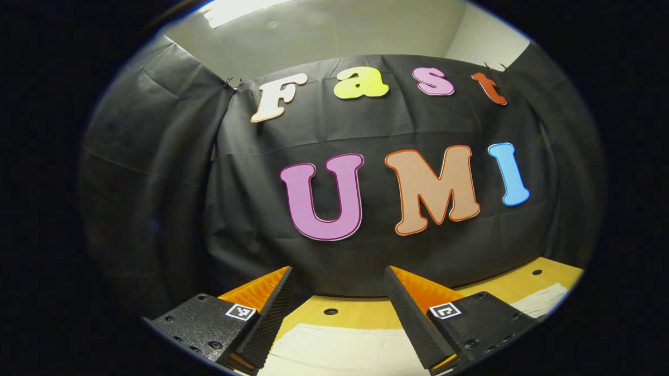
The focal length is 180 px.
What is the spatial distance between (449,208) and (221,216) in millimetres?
866

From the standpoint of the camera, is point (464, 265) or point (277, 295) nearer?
point (277, 295)

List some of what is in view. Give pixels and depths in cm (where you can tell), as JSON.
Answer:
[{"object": "table", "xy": [352, 312], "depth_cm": 48.6}, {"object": "black cloth wall", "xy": [374, 237], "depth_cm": 52.3}, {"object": "trousers", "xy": [341, 354]}]

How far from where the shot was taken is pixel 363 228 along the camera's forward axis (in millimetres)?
531

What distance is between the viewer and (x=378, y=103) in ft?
1.93

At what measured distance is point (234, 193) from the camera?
658 millimetres

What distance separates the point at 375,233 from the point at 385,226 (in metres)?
0.04

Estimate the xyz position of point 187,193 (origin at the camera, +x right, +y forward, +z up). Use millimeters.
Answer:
(-613, 556, -23)

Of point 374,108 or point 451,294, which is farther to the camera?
point 374,108

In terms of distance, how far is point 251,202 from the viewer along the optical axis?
63.2 cm

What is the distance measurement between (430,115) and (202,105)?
1.00 meters

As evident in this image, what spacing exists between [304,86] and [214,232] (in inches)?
32.88

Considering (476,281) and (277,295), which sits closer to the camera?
(277,295)

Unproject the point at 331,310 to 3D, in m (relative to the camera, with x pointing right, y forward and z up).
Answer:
(-0.015, 0.519, -0.520)

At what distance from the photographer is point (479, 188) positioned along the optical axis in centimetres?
46.8

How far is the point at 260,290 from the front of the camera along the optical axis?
9.6 cm

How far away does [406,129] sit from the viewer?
0.55 metres

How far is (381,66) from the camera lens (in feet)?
2.06
